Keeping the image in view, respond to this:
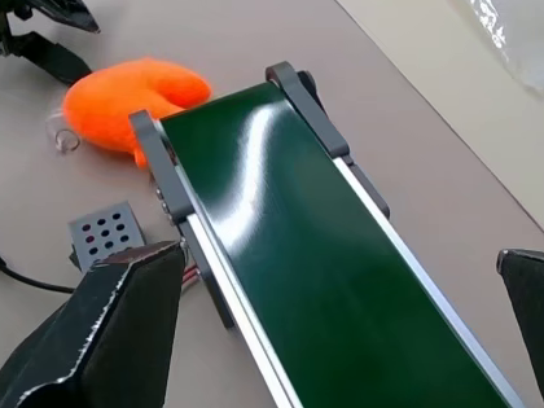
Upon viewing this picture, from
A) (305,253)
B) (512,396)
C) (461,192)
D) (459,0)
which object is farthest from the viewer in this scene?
(459,0)

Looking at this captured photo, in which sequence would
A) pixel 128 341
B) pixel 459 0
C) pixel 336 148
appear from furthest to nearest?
pixel 459 0
pixel 336 148
pixel 128 341

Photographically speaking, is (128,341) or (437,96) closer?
(128,341)

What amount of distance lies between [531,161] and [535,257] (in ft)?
1.004

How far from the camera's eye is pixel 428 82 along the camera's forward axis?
41.5 centimetres

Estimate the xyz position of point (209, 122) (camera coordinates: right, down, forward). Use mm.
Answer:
(-36, -49, 312)

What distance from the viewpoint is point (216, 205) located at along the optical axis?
27.1 centimetres

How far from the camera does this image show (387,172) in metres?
0.361

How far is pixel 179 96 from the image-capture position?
0.388 meters

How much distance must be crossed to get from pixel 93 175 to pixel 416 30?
0.977ft

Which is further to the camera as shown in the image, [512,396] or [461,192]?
[461,192]

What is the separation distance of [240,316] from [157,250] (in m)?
0.142

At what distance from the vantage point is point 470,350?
0.672 ft

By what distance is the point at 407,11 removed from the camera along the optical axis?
18.67 inches

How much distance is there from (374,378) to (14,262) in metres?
0.250

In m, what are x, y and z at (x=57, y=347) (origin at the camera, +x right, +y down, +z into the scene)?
(-0.025, 0.017, 0.062)

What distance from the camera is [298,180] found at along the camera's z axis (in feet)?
0.915

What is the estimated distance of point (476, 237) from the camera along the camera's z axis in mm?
322

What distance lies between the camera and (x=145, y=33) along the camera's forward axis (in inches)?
18.90

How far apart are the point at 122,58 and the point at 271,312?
31.9 cm

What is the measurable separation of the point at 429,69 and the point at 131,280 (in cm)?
40.1

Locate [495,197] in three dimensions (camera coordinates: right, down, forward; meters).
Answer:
(0.153, -0.005, 0.341)
